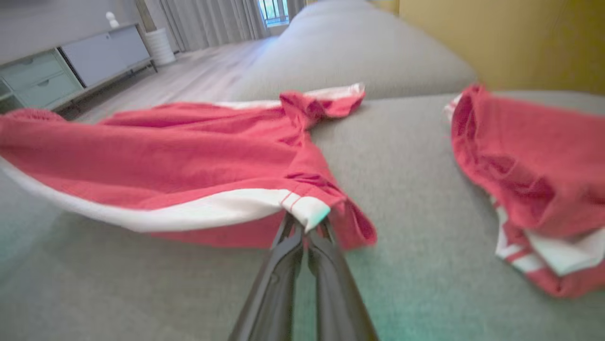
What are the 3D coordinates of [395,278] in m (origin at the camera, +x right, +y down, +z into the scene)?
(0.049, 0.048, 0.124)

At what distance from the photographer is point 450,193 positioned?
161 millimetres

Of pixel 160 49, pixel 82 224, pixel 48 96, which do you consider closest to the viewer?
pixel 82 224

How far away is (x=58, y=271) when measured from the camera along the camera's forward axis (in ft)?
0.52

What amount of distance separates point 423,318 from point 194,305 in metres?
0.12

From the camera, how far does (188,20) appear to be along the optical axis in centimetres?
311.0

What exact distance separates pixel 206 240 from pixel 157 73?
3097 millimetres

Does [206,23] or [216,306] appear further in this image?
[206,23]

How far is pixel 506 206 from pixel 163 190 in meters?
0.22

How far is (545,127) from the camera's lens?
14.5 centimetres

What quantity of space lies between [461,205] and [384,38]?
0.62m

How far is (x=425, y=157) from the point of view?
0.636 ft

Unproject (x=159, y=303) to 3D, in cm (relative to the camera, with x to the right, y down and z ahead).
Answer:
(-8.2, 6.6, 13.1)

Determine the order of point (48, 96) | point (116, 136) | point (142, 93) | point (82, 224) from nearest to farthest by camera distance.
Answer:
point (116, 136)
point (82, 224)
point (48, 96)
point (142, 93)

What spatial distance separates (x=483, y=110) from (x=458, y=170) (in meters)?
0.04

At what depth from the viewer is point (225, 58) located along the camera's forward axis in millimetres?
2567

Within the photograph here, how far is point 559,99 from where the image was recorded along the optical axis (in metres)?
0.27

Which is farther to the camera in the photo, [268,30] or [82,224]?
[268,30]

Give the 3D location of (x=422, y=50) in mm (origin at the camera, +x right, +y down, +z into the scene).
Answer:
(273, -315, 521)

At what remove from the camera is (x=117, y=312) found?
131mm

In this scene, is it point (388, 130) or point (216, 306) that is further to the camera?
point (388, 130)

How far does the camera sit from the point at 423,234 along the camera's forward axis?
140mm

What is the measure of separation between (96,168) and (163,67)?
3.28m
